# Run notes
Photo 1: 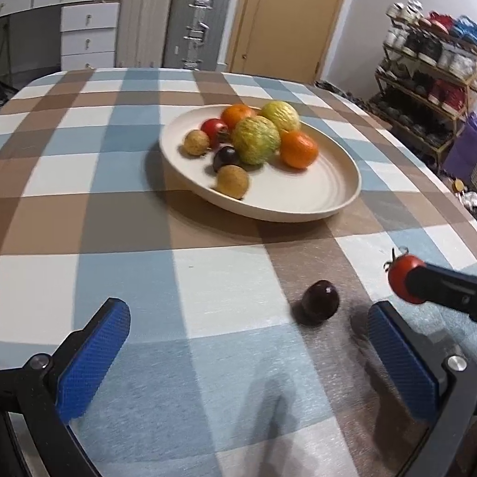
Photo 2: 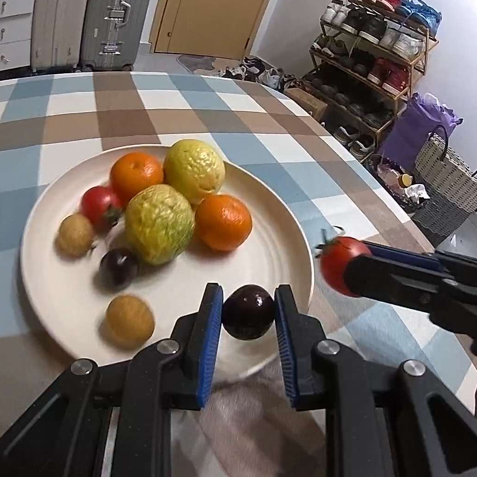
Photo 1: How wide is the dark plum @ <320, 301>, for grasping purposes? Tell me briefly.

Approximately 0.024 m.

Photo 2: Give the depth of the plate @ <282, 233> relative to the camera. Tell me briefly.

The plate @ <282, 233> sits about 0.231 m away.

